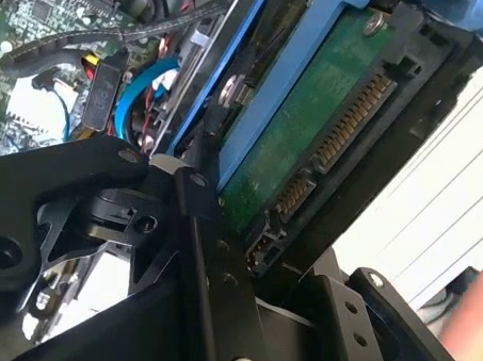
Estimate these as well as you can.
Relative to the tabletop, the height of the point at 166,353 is 28 centimeters.
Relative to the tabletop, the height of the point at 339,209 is 25 centimeters.
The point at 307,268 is 24 centimeters above the tabletop.
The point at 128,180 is 23 centimeters above the tabletop.
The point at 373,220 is 0 centimeters above the tabletop.
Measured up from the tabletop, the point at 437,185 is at 0 centimeters.
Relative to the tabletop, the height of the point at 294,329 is 26 centimeters.
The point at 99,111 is 20 centimeters above the tabletop.
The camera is 32 centimeters above the tabletop.
